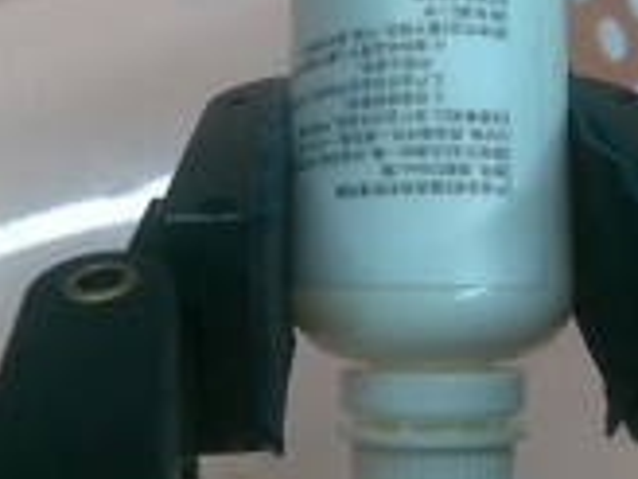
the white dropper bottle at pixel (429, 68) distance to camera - 84 millimetres
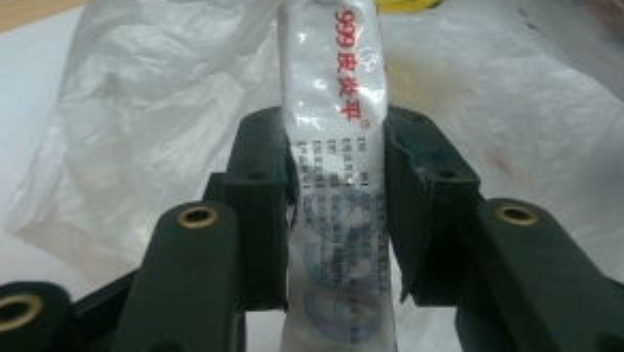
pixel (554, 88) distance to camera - 396 millimetres
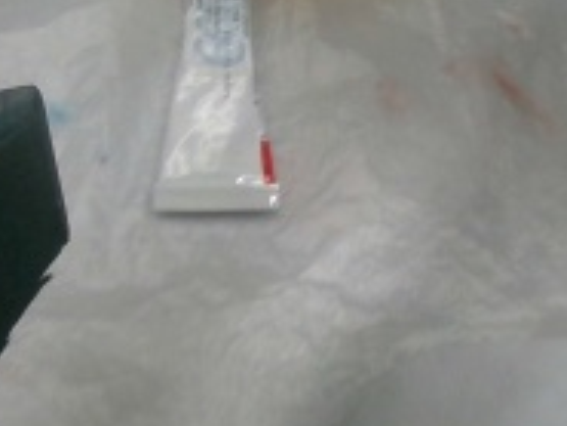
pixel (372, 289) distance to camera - 184 millimetres
